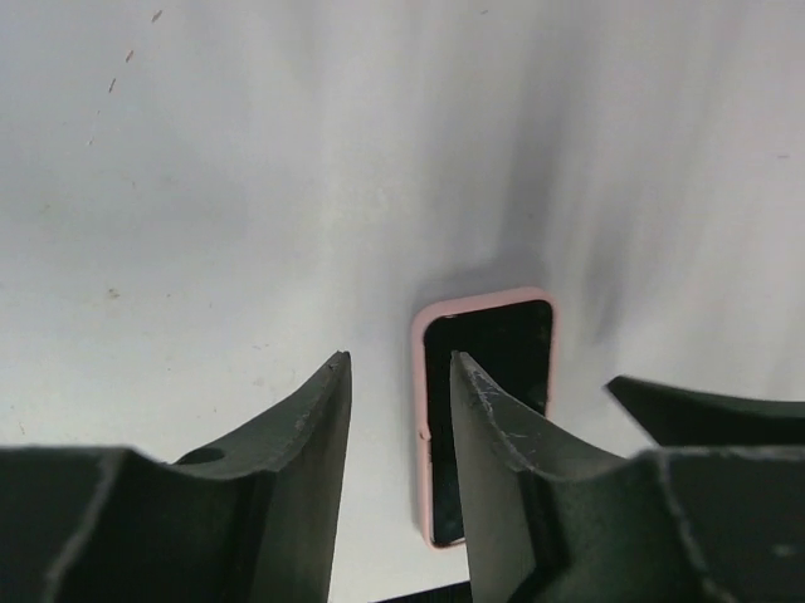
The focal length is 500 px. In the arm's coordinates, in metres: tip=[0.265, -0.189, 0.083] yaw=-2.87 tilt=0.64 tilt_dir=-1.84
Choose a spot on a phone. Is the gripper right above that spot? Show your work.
Phone: pixel (505, 329)
Where the gripper would land: (339, 287)
Gap right in the image ≈ 0.077 m
Gap up in the image ≈ -0.028 m
Image right, in the arm's axes = (cos(yaw), sin(yaw)) = (cos(-2.87), sin(-2.87)) = (-0.963, -0.268)
Image up, in the arm's axes = (-sin(yaw), cos(yaw)) = (0.268, -0.963)
Move = gap right × image right + gap up × image up = 0.077 × (-0.963, -0.268) + (-0.028) × (0.268, -0.963) = (-0.082, 0.006) m
Target = tip + move = (0.265, -0.189) + (-0.082, 0.006) = (0.183, -0.183) m
Distance to move = √((-0.082)² + 0.006²) = 0.082 m
Lined up (within 0.02 m)? 0.082 ≥ 0.02, so no
